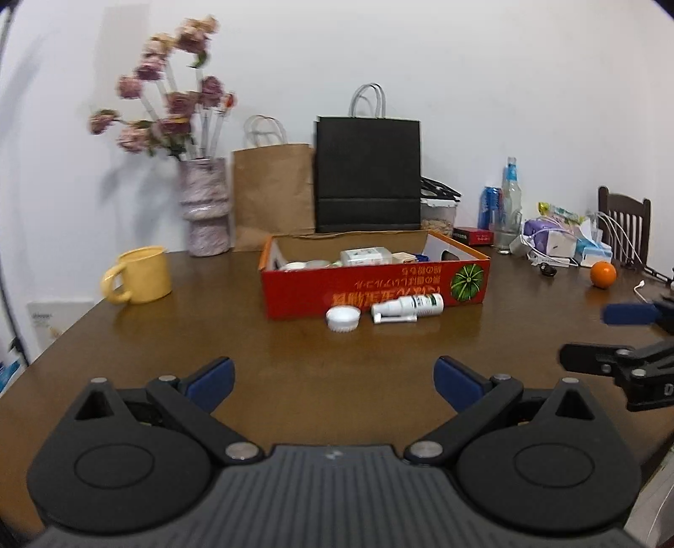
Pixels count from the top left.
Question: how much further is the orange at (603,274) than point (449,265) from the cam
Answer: 6.5 cm

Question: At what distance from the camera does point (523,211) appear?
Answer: 89.8 cm

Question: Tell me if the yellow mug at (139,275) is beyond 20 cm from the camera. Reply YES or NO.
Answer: YES

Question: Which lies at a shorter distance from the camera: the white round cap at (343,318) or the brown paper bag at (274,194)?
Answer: the white round cap

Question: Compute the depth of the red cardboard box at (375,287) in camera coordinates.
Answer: 41.3 cm

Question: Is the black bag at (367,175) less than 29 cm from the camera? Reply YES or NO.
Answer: NO

